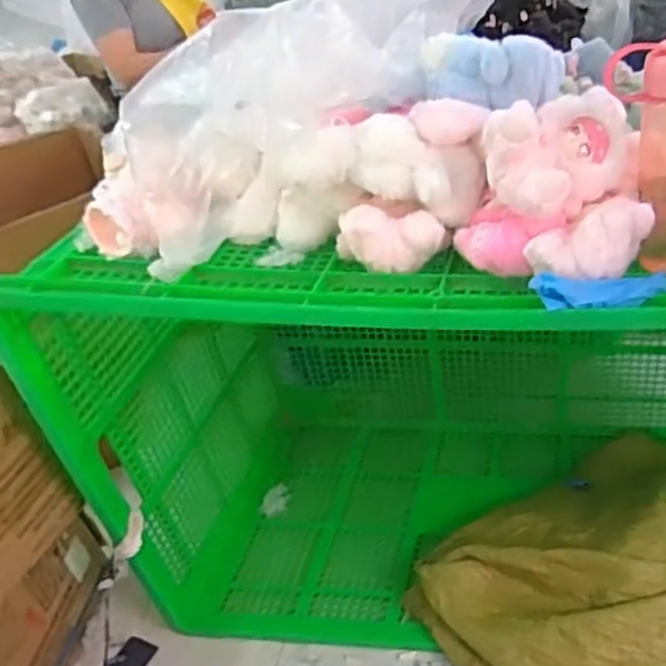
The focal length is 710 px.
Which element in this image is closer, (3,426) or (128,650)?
(3,426)

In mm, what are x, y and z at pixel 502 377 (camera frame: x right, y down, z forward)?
(356, 92, 1435)

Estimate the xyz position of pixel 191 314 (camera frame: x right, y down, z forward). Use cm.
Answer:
(-14.3, -1.4, 83.3)

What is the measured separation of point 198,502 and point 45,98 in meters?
1.845

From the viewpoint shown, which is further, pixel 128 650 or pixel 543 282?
pixel 128 650

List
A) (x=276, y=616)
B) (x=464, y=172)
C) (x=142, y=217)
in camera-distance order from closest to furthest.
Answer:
(x=464, y=172) < (x=142, y=217) < (x=276, y=616)

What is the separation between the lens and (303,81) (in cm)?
81.6

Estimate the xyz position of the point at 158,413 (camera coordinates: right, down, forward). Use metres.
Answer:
(-0.268, 0.140, 1.233)

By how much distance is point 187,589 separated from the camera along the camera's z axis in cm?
124.9

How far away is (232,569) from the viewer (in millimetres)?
1312

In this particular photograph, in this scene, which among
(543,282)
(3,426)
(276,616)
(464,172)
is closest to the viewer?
(543,282)

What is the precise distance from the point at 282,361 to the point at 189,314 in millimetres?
741

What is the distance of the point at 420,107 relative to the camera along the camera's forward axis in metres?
0.834

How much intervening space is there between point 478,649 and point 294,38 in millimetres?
835

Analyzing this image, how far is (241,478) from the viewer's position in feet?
4.780

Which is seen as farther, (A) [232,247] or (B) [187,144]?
(A) [232,247]

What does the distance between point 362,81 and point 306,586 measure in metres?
0.845

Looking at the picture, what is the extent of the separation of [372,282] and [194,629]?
739 mm

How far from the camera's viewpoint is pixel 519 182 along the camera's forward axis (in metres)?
0.730

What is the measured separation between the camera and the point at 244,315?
0.829 metres

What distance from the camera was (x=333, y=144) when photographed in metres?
0.825

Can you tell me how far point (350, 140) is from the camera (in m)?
0.821

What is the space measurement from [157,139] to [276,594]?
30.90 inches
